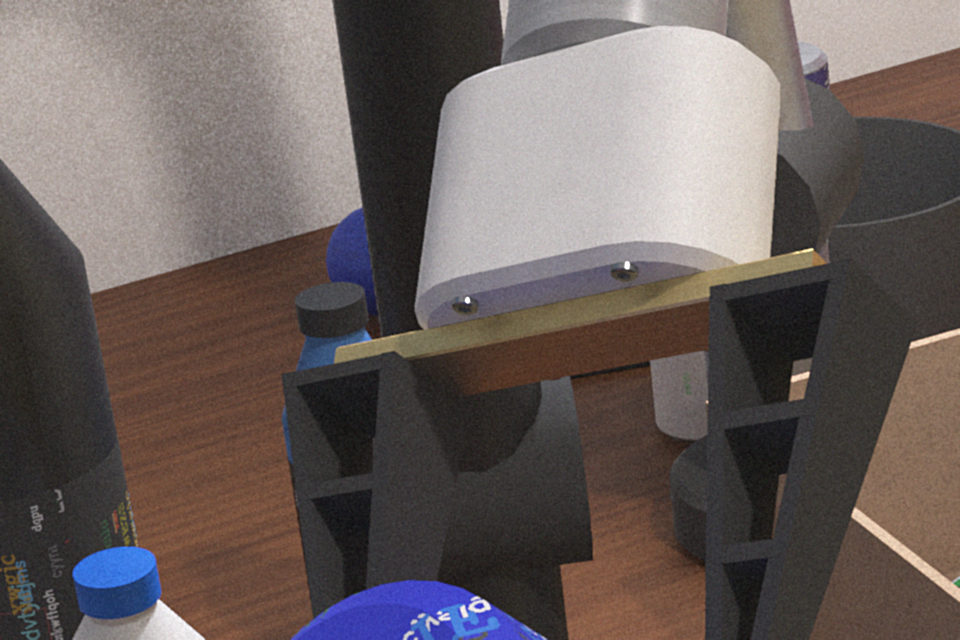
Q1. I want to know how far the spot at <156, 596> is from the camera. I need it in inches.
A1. approximately 36.4 in

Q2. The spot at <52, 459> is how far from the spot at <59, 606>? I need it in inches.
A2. approximately 2.5 in

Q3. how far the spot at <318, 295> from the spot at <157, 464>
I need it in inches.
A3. approximately 12.1 in

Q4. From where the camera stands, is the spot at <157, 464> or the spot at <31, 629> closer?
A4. the spot at <31, 629>

